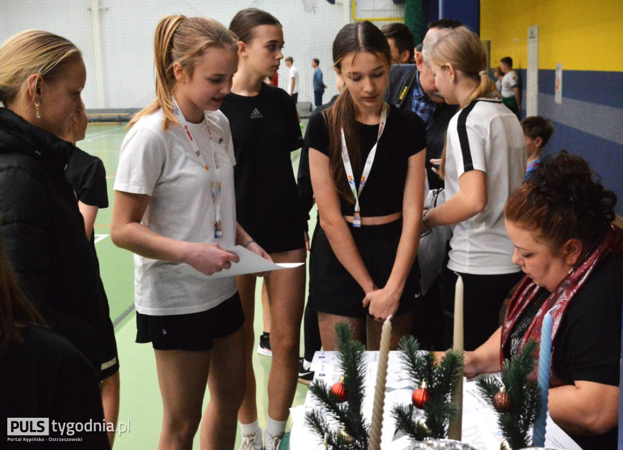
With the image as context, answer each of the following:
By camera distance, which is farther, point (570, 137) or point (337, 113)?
point (570, 137)

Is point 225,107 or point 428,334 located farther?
point 428,334

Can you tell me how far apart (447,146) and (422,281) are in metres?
0.57

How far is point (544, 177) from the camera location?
1.55 m

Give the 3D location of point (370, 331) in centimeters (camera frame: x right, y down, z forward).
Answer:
(22, 40, 236)

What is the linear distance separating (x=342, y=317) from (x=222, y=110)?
0.96m

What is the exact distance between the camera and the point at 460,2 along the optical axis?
525 centimetres

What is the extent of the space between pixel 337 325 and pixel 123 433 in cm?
250

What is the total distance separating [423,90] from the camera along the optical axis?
3.26m

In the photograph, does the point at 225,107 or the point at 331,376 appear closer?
the point at 331,376

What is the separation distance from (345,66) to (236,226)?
0.68 metres

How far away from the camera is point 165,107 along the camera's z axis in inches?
73.9

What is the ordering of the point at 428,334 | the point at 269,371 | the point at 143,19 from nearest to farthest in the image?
the point at 428,334 → the point at 269,371 → the point at 143,19

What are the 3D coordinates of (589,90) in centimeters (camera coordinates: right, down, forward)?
(324, -157, 738)

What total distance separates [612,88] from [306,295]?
13.1ft

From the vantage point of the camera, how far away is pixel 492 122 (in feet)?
7.69

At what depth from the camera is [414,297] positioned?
91.4 inches

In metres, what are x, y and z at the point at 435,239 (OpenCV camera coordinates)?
(0.52, 0.06, 2.65)

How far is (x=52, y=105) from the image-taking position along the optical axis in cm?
150

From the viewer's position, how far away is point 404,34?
4.05 m

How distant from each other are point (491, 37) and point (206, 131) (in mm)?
15206

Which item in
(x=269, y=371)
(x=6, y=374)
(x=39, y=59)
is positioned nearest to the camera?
(x=6, y=374)

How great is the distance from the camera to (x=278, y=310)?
2596mm
